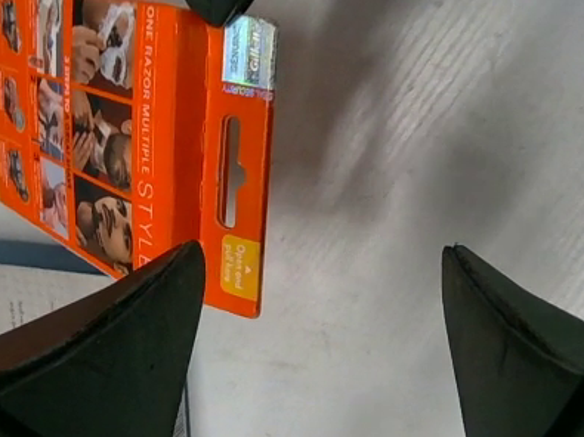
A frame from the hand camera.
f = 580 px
Estimate the distance from the camera to the spot at 36,239. No need to be exact.
Answer:
329 millimeters
The spot at 469,151: less than 100 millimeters from camera? Reply YES or NO.
Answer:
NO
How far is the spot at 349,236 from me, looking through this camera? No need to be exact.
Answer:
257 millimeters
What is the distance between the camera and the spot at 481,341? No need to be exact.
Answer:
106 millimeters
